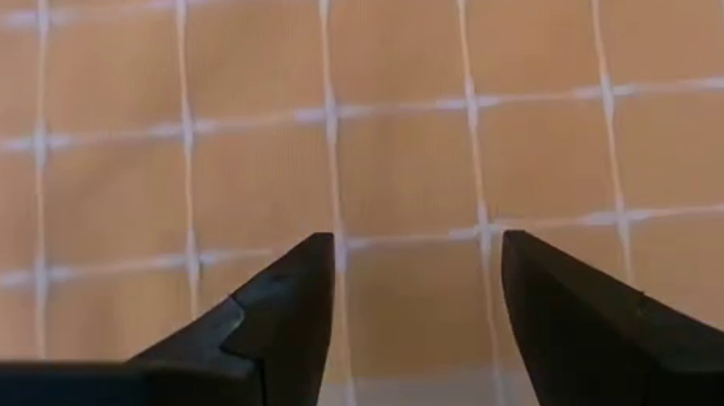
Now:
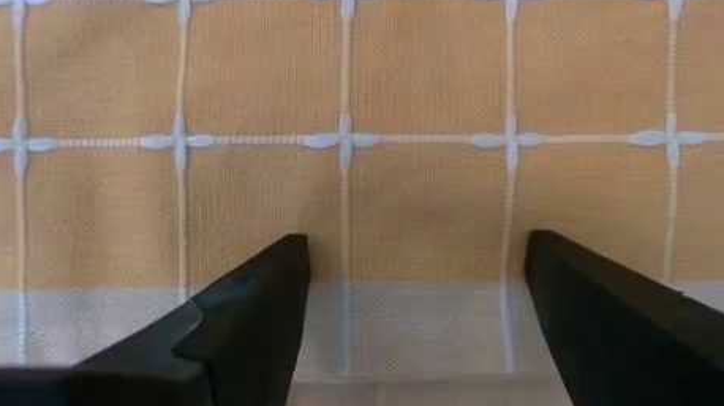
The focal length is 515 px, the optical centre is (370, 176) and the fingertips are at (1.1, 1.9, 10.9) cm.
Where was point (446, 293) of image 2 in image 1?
[444, 381]
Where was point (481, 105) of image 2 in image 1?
[455, 200]
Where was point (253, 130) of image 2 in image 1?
[258, 241]
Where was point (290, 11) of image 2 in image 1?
[282, 135]
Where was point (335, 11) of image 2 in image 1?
[322, 132]
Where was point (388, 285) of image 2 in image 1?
[389, 381]
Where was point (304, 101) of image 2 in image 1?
[301, 211]
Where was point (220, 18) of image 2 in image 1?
[221, 145]
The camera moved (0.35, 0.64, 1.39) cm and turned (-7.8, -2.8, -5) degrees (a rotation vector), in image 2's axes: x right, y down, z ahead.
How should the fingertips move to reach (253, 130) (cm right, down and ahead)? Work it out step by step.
Match in image 1: (258, 241)
Lens distortion: small
Without the rotation = (258, 241) rotated by (7.8, 2.8, 5) degrees = (283, 162)
Disparity in y = 162 - 130 = 32 px
Pixels from centre = 162 - 176 = -14 px
Depth = (focal length * move down - pixels from centre * move ahead) / disparity = (515 * 0.64 - (-14) * 1.39) / 32 = (329.6 - (-19.46)) / 32 = 349.06 / 32 = 10.9 cm
Right of the camera = (x - centre x) * depth / focal length = (253 - 370) * 10.9 / 515 = -2.5 cm
Down from the camera = (y - centre y) * depth / focal length = (130 - 176) * 10.9 / 515 = -1.0 cm
From the fingertips = (right, down, depth) - fingertips = (-2.5, -1.0, 10.9) - (1.1, 1.9, 10.9) = (-3.6, -2.9, 0.0) cm
Is that point where the fingertips would close? no
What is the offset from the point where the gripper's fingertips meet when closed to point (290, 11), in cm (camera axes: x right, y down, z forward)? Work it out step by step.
Match in image 1: (282, 135)
Lens distortion: small
Without the rotation = (282, 135) rotated by (7.8, 2.8, 5) degrees = (313, 57)
Disparity in y = 57 - 11 = 46 px
Pixels from centre = 57 - 176 = -119 px
Depth = (focal length * move down - pixels from centre * move ahead) / disparity = (515 * 0.64 - (-119) * 1.39) / 46 = (329.6 - (-165.41)) / 46 = 495.01 / 46 = 10.8 cm
Right of the camera = (x - centre x) * depth / focal length = (290 - 370) * 10.8 / 515 = -1.7 cm
Down from the camera = (y - centre y) * depth / focal length = (11 - 176) * 10.8 / 515 = -3.5 cm
From the fingertips = (right, down, depth) - fingertips = (-1.7, -3.5, 10.8) - (1.1, 1.9, 10.9) = (-2.8, -5.4, -0.1) cm
Is that point where the fingertips would close? no
